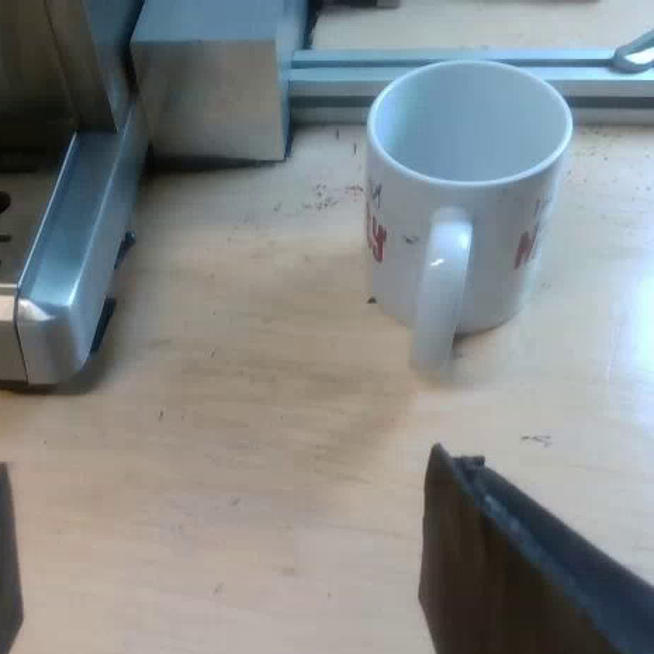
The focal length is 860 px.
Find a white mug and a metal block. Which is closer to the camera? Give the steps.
White mug: pixel (471, 169), depth ≈ 41.7 cm
Metal block: pixel (210, 78), depth ≈ 46.0 cm
Comparison: 41.7 < 46.0
Closer: white mug
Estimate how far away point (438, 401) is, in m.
0.38
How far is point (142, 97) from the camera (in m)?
0.47
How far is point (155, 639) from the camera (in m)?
0.34
